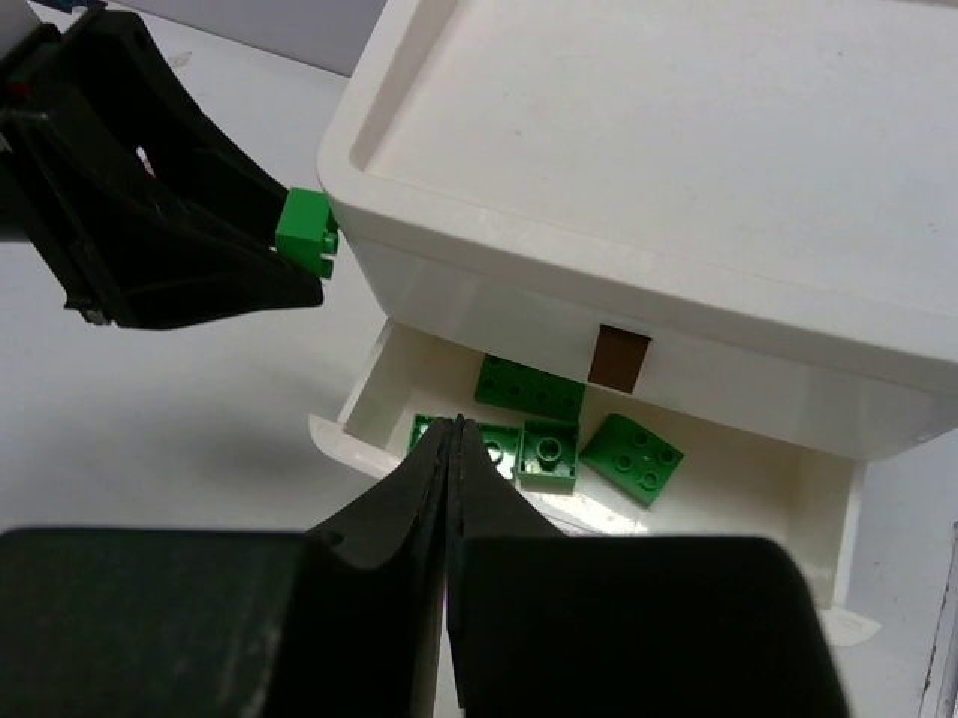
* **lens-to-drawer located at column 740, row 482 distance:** 33.7 cm.
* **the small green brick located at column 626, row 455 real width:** 4.7 cm.
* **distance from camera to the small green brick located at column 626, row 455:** 33.0 cm.
